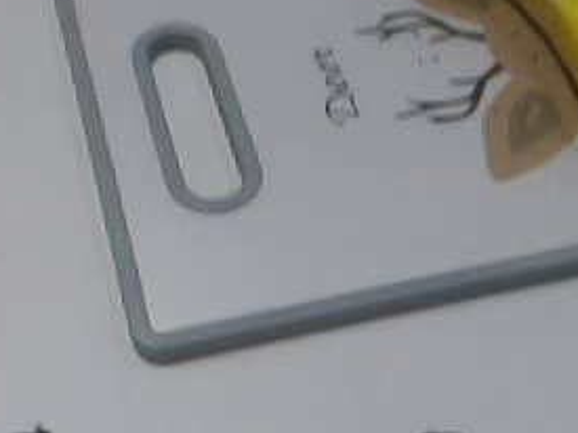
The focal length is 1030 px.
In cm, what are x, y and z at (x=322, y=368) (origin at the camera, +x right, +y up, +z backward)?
(1.3, -5.8, -39.5)

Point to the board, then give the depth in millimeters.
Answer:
[167, 333], 391 millimeters

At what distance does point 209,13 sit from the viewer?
0.509 m

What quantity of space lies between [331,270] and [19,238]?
0.131m

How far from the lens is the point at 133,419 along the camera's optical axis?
37.9 cm

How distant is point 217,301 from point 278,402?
49 millimetres

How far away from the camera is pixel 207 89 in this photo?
1.580 ft

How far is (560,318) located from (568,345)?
0.48 inches

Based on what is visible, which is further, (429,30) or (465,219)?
(429,30)

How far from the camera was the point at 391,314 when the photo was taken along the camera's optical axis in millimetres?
411

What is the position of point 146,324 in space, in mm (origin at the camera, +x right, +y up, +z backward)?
(-55, -42, -395)

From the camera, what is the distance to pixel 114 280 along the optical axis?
417mm

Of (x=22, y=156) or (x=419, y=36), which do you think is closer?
(x=22, y=156)

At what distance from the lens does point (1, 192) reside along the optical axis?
0.442 metres

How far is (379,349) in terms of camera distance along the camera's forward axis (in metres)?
0.401

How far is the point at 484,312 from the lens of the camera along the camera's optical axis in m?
0.414

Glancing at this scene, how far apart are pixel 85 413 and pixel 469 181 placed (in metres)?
0.190

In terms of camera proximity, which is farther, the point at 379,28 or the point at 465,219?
the point at 379,28
